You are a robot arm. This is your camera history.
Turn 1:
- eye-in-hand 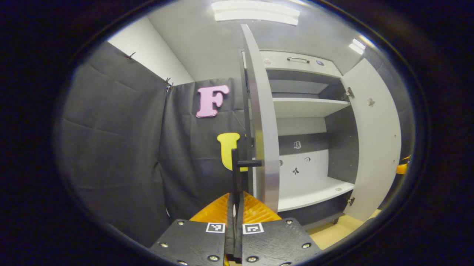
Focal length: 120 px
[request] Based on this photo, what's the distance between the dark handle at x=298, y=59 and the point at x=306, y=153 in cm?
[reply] approximately 41.8 centimetres
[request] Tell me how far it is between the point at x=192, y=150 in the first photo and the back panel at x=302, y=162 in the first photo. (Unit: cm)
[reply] approximately 52.1 centimetres
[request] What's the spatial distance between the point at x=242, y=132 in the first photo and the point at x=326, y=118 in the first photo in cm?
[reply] approximately 41.1 centimetres
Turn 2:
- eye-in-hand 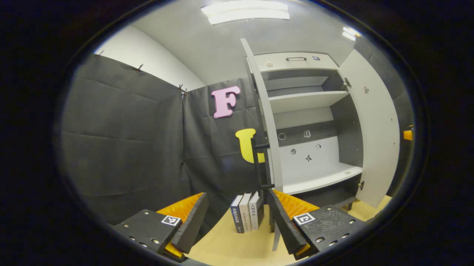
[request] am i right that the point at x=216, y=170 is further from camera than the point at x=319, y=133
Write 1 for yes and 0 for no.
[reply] 1
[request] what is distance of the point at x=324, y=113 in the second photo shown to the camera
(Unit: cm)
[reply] approximately 51.7 centimetres
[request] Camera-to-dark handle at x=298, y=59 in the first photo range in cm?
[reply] approximately 27.8 centimetres
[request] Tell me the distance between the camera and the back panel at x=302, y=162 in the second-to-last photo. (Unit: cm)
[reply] approximately 43.5 centimetres
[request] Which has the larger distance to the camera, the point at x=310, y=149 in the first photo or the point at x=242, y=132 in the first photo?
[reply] the point at x=242, y=132 in the first photo
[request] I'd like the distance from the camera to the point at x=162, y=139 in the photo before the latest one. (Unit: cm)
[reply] approximately 57.7 centimetres
